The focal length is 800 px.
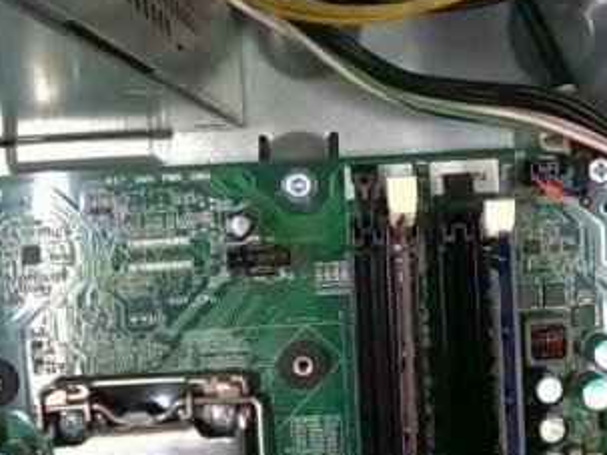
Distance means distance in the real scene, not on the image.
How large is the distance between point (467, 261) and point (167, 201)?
0.07m

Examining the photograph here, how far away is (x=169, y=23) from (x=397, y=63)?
0.288ft

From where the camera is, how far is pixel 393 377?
0.18 meters

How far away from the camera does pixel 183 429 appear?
0.624ft

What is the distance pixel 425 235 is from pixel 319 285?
2.9cm

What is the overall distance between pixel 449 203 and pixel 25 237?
101mm

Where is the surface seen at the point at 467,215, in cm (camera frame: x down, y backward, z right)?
(-0.3, -17.6, 3.7)

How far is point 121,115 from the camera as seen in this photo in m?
0.16

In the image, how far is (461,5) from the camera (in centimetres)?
15.3

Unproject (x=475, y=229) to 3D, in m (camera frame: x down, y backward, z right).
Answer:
(0.000, -0.175, 0.039)

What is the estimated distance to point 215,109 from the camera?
0.532 ft

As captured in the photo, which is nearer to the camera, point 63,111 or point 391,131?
point 63,111

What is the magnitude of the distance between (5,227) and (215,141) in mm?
54

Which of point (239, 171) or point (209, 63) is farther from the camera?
point (239, 171)

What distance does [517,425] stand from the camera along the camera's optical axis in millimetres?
164

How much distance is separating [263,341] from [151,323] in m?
0.03

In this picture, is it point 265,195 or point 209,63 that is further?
point 265,195

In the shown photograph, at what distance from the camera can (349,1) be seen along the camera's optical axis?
16.5cm

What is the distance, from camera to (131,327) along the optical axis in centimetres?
19.5

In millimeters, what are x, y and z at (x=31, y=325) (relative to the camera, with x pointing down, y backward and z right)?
(24, -196, -65)

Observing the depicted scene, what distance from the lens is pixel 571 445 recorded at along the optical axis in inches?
7.14
